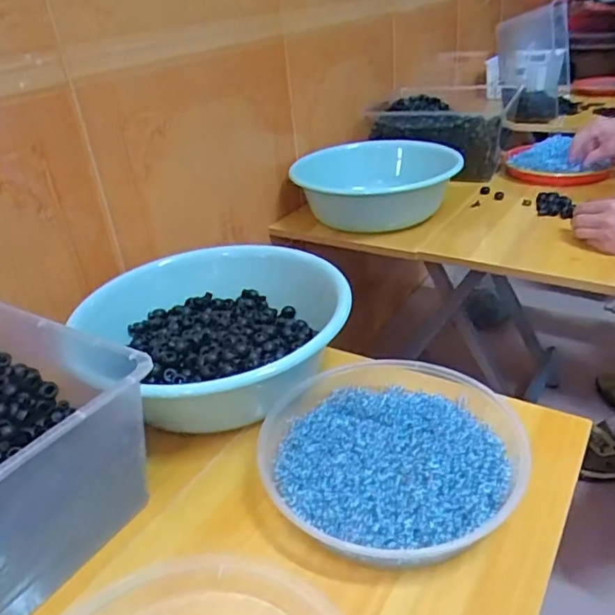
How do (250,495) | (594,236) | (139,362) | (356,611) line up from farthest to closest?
(594,236)
(250,495)
(139,362)
(356,611)

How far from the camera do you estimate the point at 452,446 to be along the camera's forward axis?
0.504m

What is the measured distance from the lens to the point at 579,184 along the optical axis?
103.6cm

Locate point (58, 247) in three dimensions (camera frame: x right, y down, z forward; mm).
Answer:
(-300, -73, 673)

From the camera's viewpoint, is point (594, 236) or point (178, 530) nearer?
point (178, 530)

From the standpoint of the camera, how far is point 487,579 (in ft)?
1.362

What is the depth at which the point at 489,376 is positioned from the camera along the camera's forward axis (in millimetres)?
1284

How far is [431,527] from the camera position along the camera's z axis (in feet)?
1.417

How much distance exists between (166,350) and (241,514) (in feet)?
0.624

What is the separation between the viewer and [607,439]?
41.79 inches

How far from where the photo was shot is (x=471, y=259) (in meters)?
0.841

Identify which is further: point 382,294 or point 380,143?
point 382,294

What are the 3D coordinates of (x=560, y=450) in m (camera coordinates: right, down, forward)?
(0.233, 0.132, 0.513)

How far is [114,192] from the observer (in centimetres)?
72.9

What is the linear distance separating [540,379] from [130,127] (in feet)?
3.257

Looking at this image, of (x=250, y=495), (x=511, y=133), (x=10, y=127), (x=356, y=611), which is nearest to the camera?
(x=356, y=611)

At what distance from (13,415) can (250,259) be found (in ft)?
1.031

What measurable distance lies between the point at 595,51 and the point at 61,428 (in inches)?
85.90

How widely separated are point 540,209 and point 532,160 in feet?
0.493

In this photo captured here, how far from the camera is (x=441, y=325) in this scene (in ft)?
3.978

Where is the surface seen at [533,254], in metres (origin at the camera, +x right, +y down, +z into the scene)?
(0.333, -0.077, 0.821)

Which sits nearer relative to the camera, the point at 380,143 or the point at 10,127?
the point at 10,127

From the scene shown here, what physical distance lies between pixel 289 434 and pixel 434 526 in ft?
0.516
